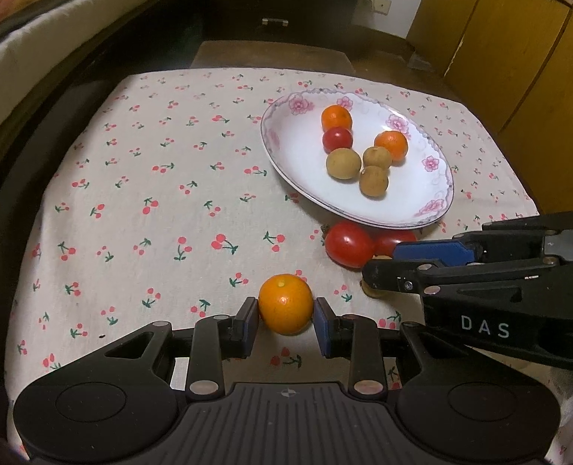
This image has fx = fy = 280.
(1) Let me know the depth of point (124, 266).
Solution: 17.0 cm
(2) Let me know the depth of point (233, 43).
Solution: 42.8 cm
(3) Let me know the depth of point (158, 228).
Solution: 19.1 cm
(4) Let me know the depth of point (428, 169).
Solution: 25.4 cm
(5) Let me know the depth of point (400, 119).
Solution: 27.8 cm
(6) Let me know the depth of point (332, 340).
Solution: 10.2 cm
